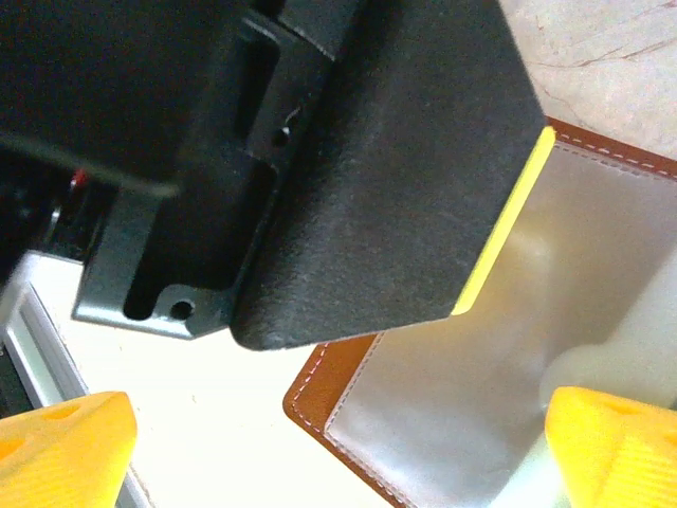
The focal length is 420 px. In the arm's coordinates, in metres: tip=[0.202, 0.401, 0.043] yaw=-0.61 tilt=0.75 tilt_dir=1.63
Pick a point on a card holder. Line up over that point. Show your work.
Card holder: pixel (317, 394)
Spot straight below the gripper: (396, 386)
Error right in the picture: about -0.027 m
Error up in the picture: about -0.004 m
Picture right, in the arm's axes = (cos(yaw), sin(yaw)) = (cos(-0.61), sin(-0.61)) = (0.820, -0.573)
Picture up, in the arm's axes = (-sin(yaw), cos(yaw)) = (0.573, 0.820)
Move = error right * picture right + error up * picture up = -0.027 * (0.820, -0.573) + (-0.004) * (0.573, 0.820) = (-0.024, 0.012) m
Goal = tip + move = (0.202, 0.401) + (-0.024, 0.012) = (0.178, 0.413) m
Length of the move = sqrt((-0.024)^2 + 0.012^2) = 0.027 m
Lined up to begin with (within 0.02 m)? 0.027 >= 0.02, so no
